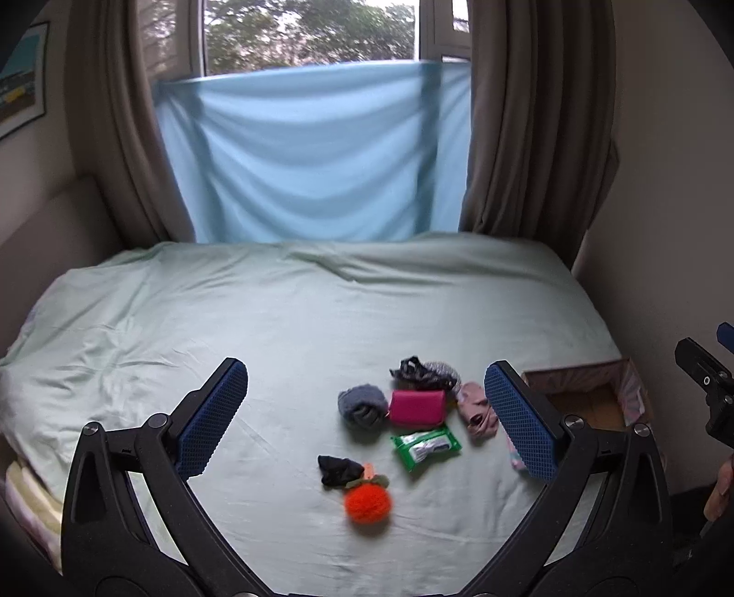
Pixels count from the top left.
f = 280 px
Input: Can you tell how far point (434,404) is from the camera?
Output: 0.483 m
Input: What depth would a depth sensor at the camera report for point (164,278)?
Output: 0.854 m
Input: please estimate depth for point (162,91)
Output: 0.718 m
